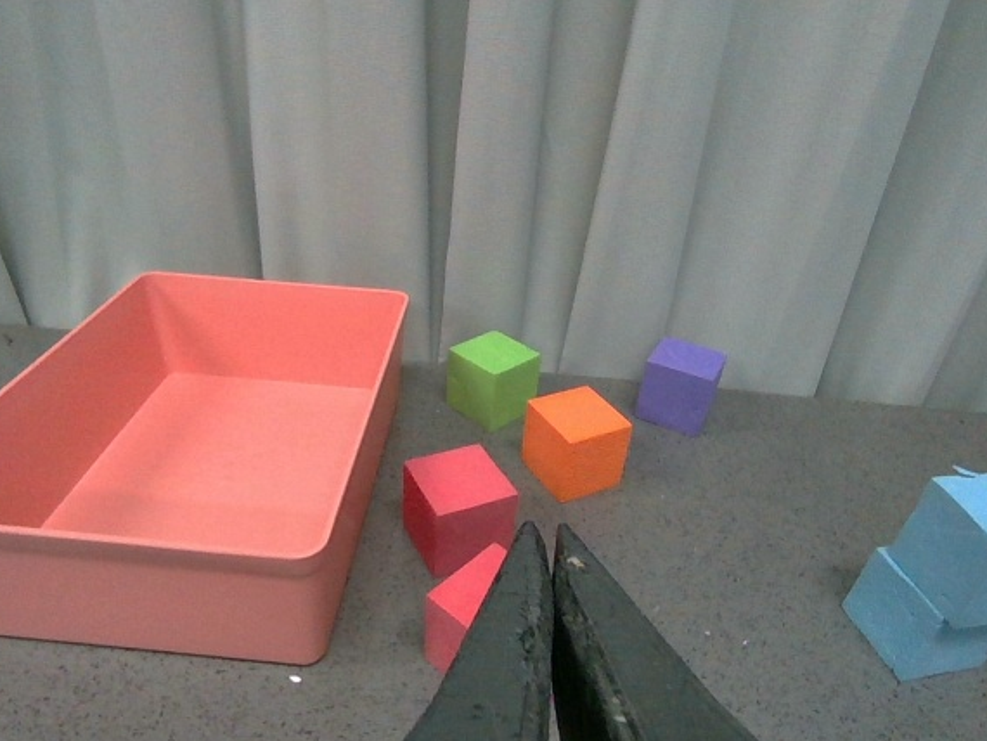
- Would a finger opening of 20 centimetres be too small for the block @ (574, 433)? Yes or no?
= no
- Is the width of the purple cube @ (683, 376) larger than 10 centimetres? Yes or no?
= no
- Picture the camera frozen in place: which way must the purple cube @ (683, 376) move to reach the horizontal centre of the image?
= left
